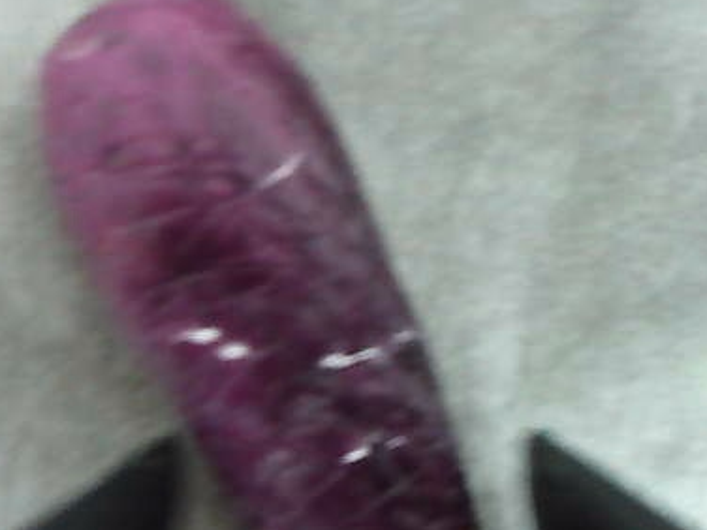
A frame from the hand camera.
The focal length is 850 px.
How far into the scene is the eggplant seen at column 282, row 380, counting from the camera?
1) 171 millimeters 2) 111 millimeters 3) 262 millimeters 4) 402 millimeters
2) 111 millimeters
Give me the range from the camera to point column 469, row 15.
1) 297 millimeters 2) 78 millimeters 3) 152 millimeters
3) 152 millimeters
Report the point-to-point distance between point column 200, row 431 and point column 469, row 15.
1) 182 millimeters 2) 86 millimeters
2) 86 millimeters
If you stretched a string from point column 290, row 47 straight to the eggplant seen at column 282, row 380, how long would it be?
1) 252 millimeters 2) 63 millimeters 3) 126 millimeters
2) 63 millimeters
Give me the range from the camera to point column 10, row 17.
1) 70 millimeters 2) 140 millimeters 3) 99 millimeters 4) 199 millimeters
2) 140 millimeters
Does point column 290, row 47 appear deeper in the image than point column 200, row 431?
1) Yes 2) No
1) Yes
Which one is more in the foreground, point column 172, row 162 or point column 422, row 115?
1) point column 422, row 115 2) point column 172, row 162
2) point column 172, row 162
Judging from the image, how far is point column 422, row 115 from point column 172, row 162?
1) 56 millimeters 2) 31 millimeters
1) 56 millimeters
